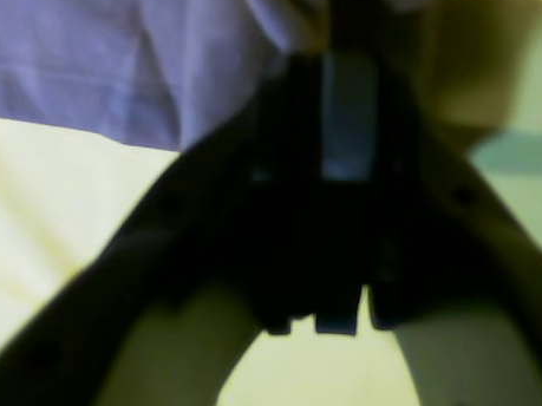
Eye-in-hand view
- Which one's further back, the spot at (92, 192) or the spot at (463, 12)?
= spot at (92, 192)
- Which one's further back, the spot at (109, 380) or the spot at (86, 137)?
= spot at (86, 137)
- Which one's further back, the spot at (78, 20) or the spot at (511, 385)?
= spot at (78, 20)
